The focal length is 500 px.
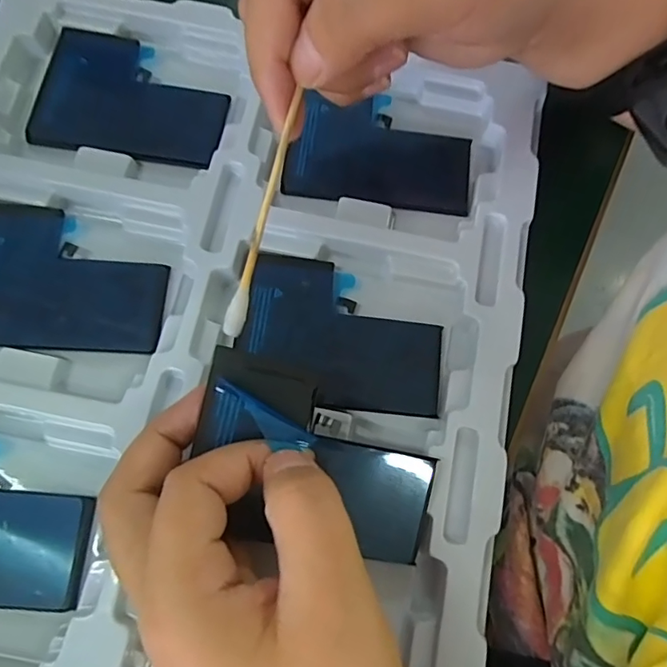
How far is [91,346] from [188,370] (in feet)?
0.150

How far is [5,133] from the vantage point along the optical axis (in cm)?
25.0

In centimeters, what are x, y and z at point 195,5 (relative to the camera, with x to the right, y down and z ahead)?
(-6.9, -16.5, 26.6)

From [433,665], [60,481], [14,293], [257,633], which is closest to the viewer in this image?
[257,633]

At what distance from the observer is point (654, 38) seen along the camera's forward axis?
0.200m

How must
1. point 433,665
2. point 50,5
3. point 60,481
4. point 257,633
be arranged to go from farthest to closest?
1. point 50,5
2. point 60,481
3. point 433,665
4. point 257,633

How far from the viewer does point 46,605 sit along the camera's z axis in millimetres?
192

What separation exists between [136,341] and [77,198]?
77mm

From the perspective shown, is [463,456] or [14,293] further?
[14,293]

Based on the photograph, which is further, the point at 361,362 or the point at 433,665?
the point at 361,362

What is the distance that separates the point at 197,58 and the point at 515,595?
309 mm

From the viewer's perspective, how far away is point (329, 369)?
0.703ft

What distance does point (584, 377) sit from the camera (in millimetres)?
232

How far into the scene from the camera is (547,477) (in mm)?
232

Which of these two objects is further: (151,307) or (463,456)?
(151,307)

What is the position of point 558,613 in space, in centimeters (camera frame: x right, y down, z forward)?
(9.3, 11.6, 20.0)

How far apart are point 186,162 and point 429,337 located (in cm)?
14.2

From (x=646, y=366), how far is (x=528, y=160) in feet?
0.375

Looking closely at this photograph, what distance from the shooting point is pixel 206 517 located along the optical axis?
14.6 cm

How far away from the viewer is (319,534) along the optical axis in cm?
13.6

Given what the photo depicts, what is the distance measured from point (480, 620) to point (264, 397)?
116 millimetres

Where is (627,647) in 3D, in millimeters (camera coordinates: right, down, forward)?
(104, 111, 168)

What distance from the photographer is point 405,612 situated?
0.633 feet
